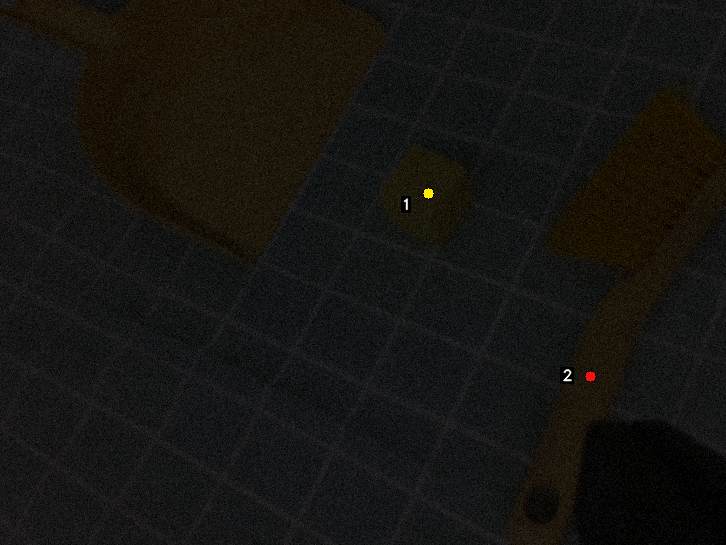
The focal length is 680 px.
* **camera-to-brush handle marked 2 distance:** 315 millimeters.
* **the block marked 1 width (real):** 47 millimeters.
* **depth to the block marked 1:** 352 millimeters.
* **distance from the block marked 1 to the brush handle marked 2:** 119 millimeters.
